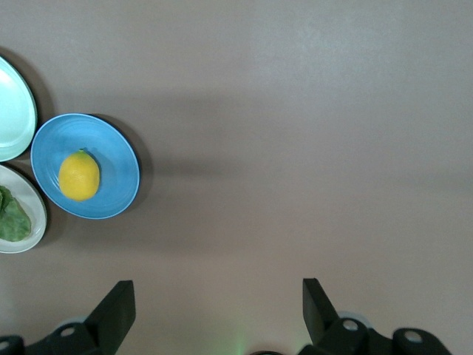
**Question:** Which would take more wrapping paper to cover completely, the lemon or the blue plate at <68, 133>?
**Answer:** the blue plate

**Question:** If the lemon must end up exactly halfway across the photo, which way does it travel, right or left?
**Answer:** right

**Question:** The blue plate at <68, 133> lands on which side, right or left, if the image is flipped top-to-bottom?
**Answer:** left

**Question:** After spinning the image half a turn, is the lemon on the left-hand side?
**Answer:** no

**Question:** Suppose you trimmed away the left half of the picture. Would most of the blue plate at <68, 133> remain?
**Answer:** no

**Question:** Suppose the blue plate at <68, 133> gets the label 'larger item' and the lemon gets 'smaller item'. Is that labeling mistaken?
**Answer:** no

